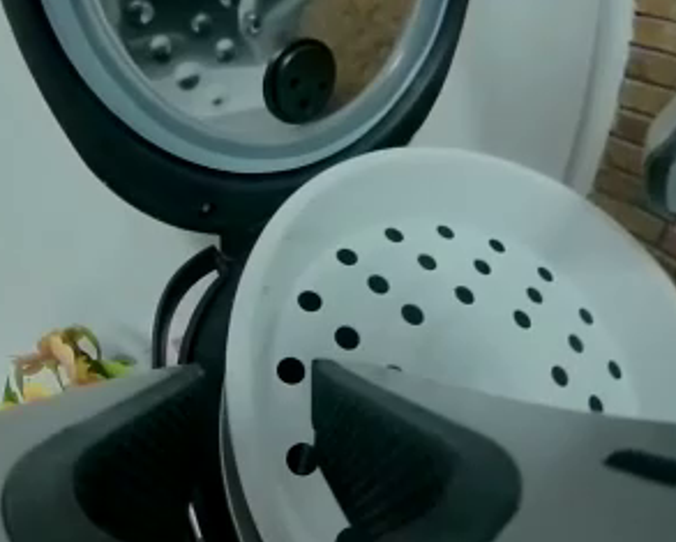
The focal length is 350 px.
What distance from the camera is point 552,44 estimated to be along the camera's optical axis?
17.49 inches

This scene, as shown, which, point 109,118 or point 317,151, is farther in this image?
point 317,151

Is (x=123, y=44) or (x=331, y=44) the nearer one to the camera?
(x=123, y=44)

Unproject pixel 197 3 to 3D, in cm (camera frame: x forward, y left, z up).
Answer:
(10.5, 5.2, 10.6)

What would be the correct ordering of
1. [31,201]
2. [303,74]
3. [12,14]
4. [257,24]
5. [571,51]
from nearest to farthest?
[12,14] → [257,24] → [303,74] → [31,201] → [571,51]

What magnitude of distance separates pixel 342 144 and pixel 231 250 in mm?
92

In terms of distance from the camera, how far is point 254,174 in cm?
17.1

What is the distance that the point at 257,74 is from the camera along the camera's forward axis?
14.5 centimetres

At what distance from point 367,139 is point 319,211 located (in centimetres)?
9.9

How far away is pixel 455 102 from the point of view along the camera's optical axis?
1.504 ft

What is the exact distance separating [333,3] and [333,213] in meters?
0.113

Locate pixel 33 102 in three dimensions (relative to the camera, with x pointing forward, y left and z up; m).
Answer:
(0.153, 0.196, 0.105)

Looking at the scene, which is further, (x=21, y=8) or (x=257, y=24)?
(x=257, y=24)

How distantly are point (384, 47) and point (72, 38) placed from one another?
0.174 metres

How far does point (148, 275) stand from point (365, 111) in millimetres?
232

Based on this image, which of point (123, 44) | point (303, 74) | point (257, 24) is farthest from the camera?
point (303, 74)

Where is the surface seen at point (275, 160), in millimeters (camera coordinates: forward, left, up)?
(177, 32, 59)

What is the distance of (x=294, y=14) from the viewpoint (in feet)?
0.451

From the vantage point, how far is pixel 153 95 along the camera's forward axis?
4.53 inches

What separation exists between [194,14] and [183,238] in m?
0.215

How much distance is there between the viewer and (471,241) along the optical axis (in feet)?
0.588

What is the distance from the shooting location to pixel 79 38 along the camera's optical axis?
0.259ft

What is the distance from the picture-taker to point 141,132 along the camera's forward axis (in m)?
0.117
